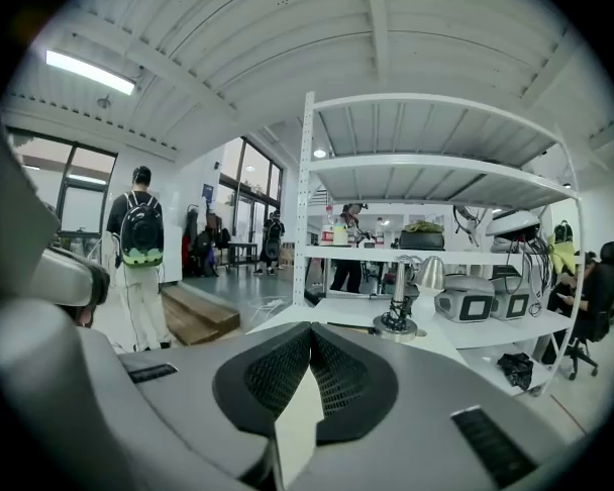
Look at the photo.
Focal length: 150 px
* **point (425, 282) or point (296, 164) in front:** point (425, 282)
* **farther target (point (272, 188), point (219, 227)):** point (272, 188)
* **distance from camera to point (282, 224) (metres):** 3.59
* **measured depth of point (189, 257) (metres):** 2.68
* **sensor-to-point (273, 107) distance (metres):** 1.45
